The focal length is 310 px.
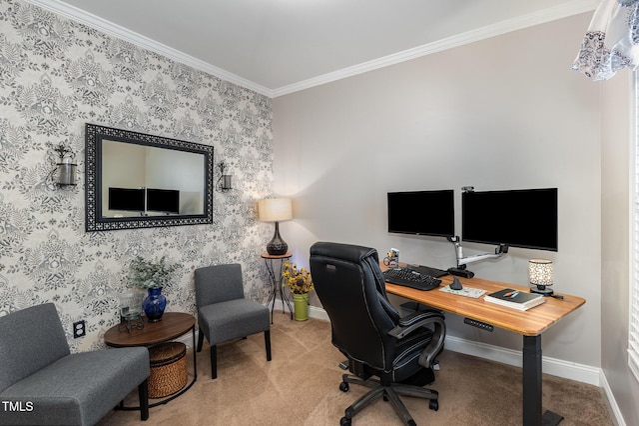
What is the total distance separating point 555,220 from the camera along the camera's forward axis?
75.0 inches

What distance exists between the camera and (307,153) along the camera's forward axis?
3689mm

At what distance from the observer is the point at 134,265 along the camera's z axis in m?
2.45

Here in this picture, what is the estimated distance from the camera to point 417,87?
289cm

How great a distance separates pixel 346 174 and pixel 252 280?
1638 mm

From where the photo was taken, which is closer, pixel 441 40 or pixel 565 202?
pixel 565 202

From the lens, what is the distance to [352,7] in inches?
88.6

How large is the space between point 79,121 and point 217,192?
4.20 feet

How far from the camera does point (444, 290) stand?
2.12m

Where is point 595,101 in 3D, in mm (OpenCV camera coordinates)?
(1929, -778, 2164)

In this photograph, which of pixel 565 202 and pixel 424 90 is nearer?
pixel 565 202

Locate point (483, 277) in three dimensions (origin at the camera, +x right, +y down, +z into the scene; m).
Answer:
(1.37, 0.54, 2.59)

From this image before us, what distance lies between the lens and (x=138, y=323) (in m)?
2.32

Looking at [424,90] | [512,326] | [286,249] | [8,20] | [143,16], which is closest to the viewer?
[512,326]

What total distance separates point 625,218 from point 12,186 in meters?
3.60

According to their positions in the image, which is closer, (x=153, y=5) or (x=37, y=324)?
(x=37, y=324)

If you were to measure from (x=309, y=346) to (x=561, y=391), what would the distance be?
1940 mm

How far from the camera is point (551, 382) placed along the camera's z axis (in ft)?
7.43

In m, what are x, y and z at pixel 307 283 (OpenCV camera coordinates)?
(-0.14, 0.81, 3.56)

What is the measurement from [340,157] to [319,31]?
1.26m

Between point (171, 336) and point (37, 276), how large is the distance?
938 millimetres

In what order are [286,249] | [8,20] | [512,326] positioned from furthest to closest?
[286,249] → [8,20] → [512,326]

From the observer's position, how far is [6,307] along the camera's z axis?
6.26 feet
